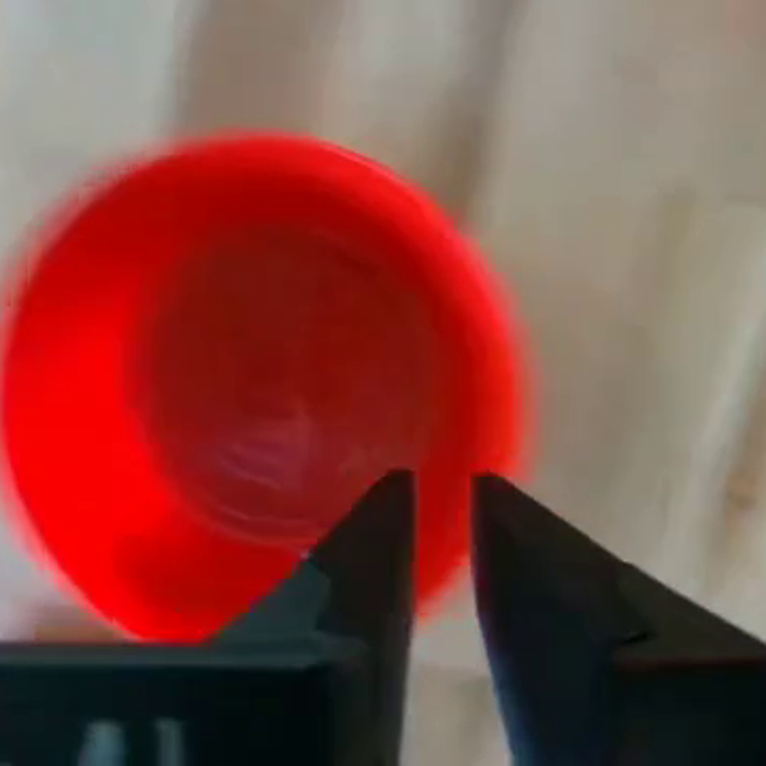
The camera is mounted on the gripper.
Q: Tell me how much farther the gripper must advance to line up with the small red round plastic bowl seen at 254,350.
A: 8.2 centimeters
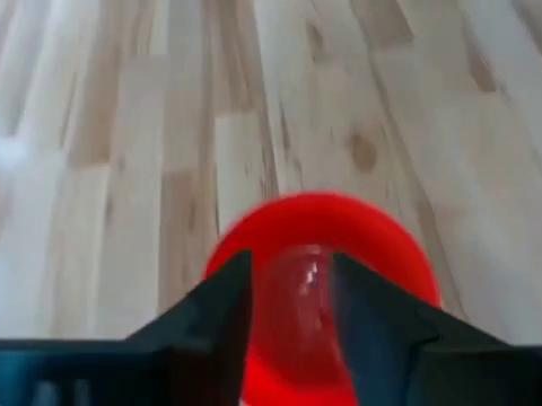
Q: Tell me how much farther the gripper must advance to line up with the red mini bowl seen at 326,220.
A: 10.6 centimeters
